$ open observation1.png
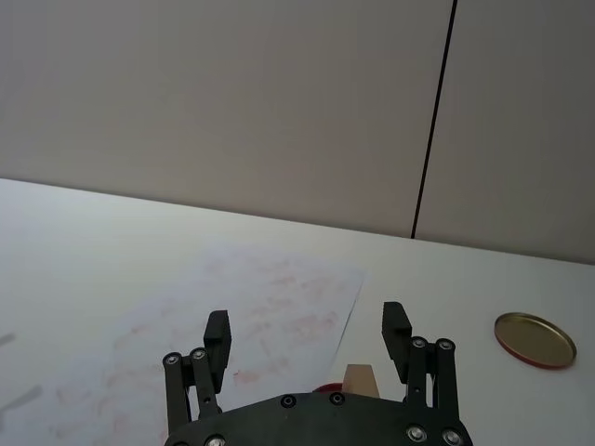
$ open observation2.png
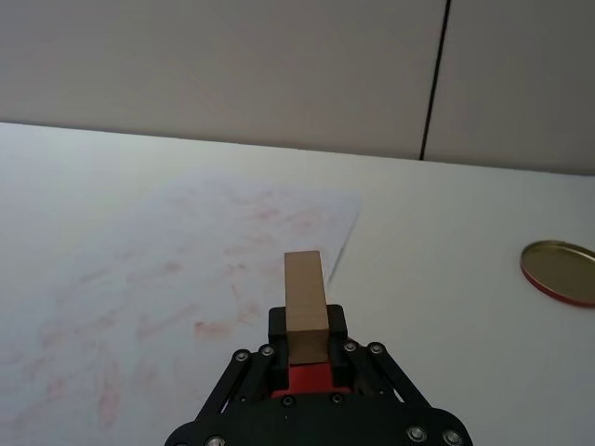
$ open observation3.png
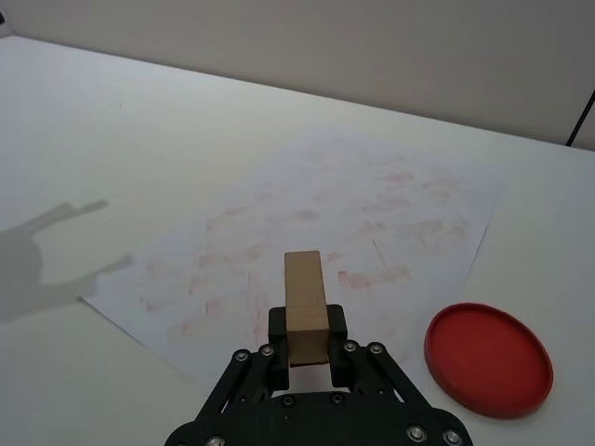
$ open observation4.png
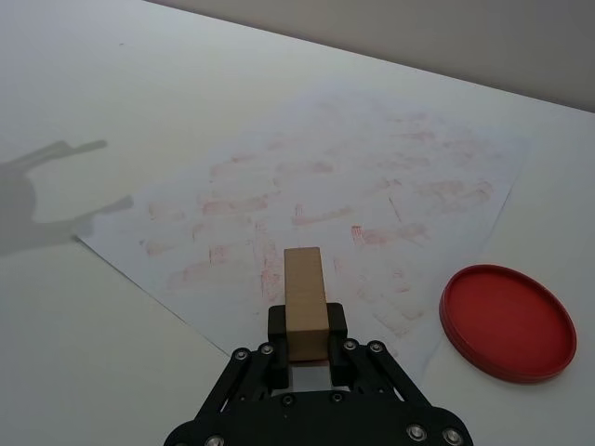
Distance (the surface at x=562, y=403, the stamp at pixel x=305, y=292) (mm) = 130
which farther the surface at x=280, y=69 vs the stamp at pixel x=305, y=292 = surface at x=280, y=69
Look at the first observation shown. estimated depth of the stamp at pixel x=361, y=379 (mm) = 252
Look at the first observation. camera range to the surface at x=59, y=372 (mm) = 301
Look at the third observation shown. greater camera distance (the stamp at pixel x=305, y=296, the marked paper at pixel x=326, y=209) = marked paper
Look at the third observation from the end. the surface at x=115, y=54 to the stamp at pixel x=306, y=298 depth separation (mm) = 284
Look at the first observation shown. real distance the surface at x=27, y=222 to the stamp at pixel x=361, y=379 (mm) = 517
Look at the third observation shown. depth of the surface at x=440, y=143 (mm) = 387
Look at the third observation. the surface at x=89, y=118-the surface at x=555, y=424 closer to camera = surface at x=555, y=424
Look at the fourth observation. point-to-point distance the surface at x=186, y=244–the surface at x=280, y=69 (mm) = 257
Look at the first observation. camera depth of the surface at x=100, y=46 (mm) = 500
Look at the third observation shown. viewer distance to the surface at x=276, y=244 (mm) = 278
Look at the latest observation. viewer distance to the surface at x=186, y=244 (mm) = 225
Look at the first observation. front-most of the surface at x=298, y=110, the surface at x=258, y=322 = surface at x=258, y=322
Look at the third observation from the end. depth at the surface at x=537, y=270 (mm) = 279
